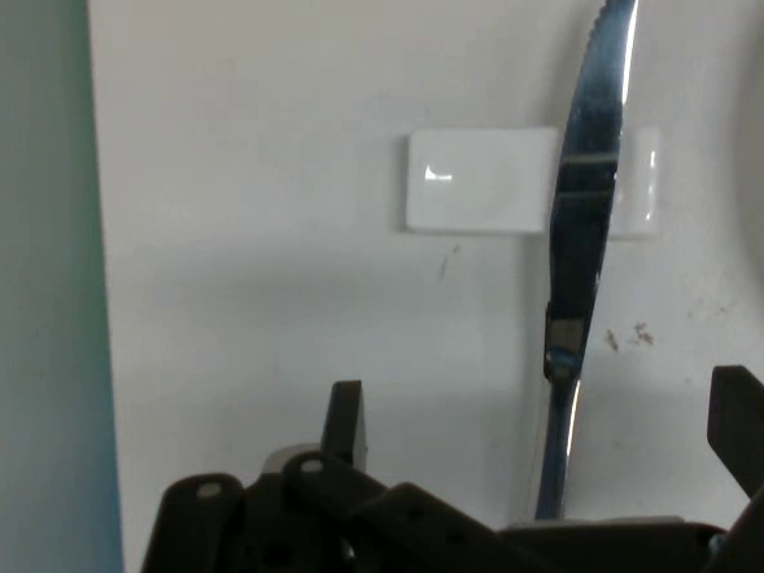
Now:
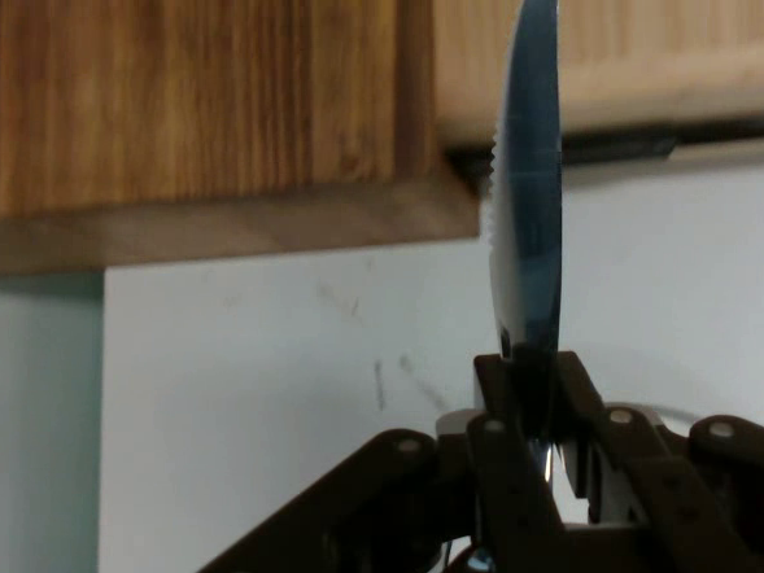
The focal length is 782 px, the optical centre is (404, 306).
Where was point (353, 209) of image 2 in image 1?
out of view
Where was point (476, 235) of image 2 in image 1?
out of view
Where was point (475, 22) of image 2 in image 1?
out of view
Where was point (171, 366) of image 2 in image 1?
out of view
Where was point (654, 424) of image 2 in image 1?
on the gripper
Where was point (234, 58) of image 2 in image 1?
out of view
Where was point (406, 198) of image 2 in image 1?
out of view
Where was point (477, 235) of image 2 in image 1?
out of view
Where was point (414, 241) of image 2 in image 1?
out of view
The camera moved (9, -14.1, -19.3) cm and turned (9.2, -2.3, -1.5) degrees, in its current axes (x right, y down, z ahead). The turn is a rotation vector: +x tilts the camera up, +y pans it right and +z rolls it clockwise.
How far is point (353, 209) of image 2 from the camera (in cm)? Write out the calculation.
Same point in image 1: out of view, so can't triangulate
Depth by eye ≈ 36.0 cm
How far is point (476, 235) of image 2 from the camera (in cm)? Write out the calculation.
Same point in image 1: out of view, so can't triangulate
Depth by eye ≈ 44.1 cm
